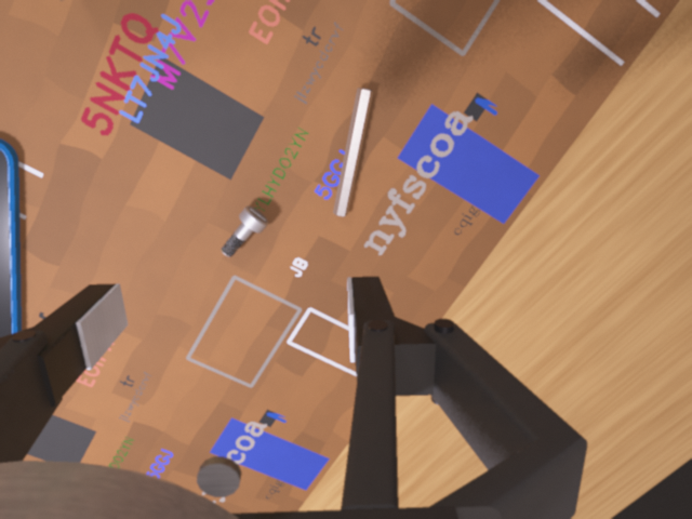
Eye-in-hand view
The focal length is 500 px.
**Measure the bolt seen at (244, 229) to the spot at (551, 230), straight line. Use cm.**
about 17.8 cm

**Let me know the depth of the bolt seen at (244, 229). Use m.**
about 0.270 m

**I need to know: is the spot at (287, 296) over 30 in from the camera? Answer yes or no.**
no

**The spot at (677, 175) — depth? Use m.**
about 0.289 m

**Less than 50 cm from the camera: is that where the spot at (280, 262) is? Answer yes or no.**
yes

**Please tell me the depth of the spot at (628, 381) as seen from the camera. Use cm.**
about 34.3 cm

